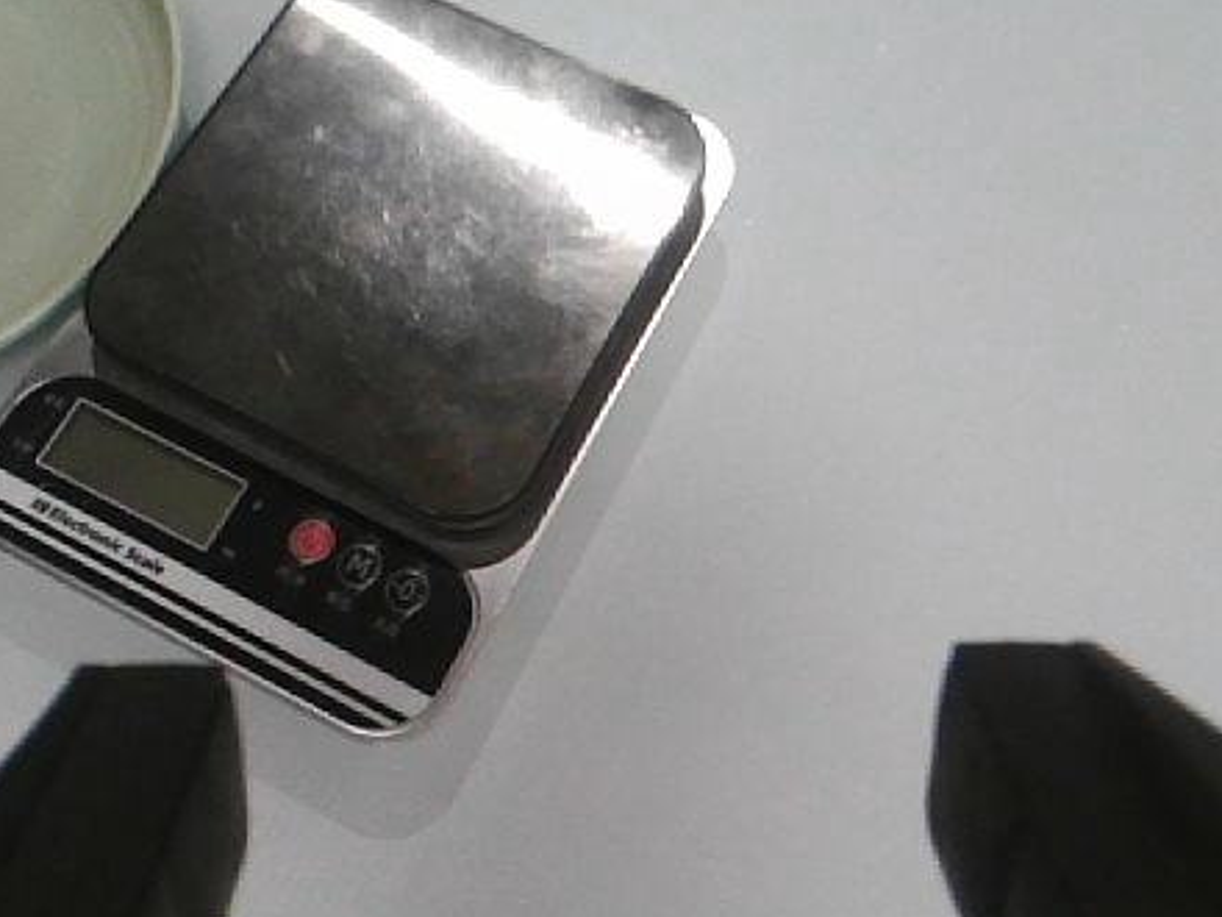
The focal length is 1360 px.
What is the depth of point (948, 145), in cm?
44.0
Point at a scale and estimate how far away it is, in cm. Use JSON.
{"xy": [306, 426], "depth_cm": 35.8}
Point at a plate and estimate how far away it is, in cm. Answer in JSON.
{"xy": [37, 134], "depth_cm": 42.8}
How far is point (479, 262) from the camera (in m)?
0.377
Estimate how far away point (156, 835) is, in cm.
8.4
